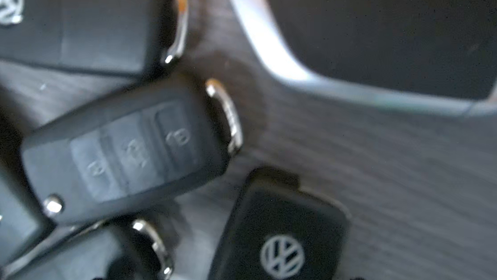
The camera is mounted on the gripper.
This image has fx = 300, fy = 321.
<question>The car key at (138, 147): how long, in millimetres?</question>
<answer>69 mm</answer>
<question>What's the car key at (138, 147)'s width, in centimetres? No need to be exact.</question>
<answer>3 cm</answer>
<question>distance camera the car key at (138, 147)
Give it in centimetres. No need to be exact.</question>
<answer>9 cm</answer>
